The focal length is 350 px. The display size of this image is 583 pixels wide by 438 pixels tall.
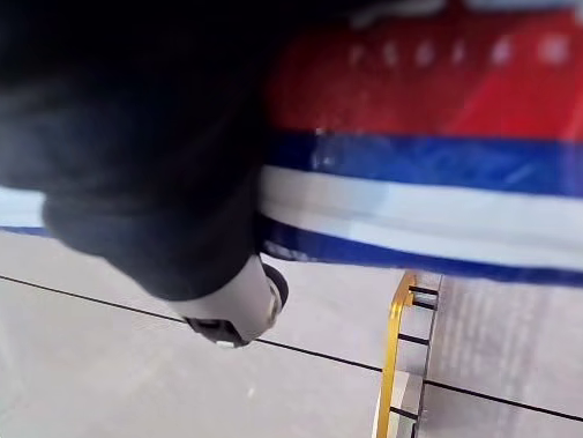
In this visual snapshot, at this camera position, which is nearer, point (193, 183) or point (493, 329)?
point (193, 183)

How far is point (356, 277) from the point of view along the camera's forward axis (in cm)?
46.7

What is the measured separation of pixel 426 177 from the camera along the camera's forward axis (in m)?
0.063

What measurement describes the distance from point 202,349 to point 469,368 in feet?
1.381

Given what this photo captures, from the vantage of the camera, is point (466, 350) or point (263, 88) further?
point (466, 350)

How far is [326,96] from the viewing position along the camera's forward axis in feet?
0.216

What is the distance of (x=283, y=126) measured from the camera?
0.070m

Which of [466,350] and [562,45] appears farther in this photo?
[466,350]

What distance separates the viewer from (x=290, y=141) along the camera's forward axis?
0.232 feet

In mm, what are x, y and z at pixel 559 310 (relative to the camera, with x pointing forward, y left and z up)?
(388, -287, -99)

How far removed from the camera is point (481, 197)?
6.0 cm

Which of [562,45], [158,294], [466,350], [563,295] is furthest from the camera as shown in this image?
[466,350]

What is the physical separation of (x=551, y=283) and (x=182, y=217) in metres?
0.067

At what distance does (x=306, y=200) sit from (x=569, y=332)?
0.451m

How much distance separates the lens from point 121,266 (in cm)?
7.6

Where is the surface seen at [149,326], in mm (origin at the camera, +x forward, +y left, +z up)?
(642, 274, -206)

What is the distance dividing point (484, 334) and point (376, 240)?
0.432 metres

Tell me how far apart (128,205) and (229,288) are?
0.033 meters

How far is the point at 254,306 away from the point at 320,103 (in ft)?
0.181

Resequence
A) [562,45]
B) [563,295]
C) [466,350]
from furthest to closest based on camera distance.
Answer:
[466,350] → [563,295] → [562,45]

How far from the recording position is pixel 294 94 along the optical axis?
68 millimetres

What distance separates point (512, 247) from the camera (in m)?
0.061

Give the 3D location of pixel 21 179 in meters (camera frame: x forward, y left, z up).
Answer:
(0.063, 0.050, 0.007)
